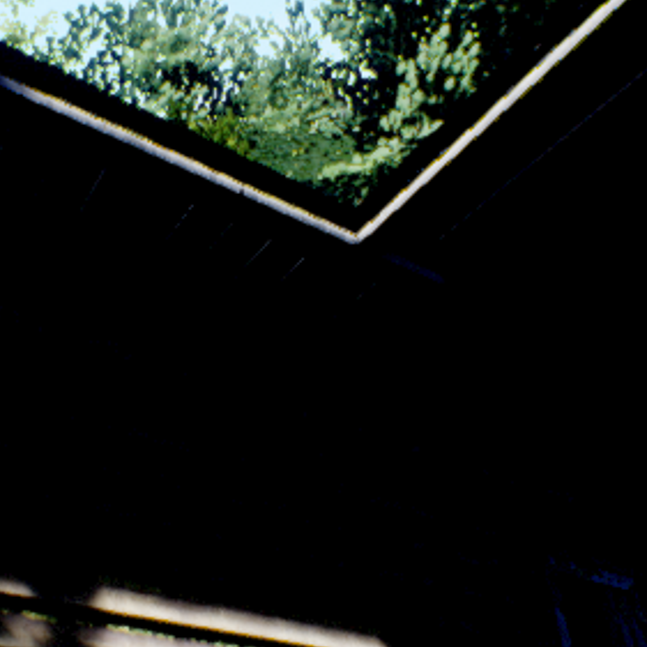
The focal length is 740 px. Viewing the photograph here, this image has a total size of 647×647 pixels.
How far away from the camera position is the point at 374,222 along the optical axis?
3828 millimetres

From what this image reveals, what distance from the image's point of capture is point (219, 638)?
3.63 meters

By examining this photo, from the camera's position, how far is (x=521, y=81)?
3.24 metres

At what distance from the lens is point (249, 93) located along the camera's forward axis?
63.3 feet

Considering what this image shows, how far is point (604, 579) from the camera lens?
5776 mm

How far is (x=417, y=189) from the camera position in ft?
11.8

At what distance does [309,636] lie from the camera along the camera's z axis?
3963mm

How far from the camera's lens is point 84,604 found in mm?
3291
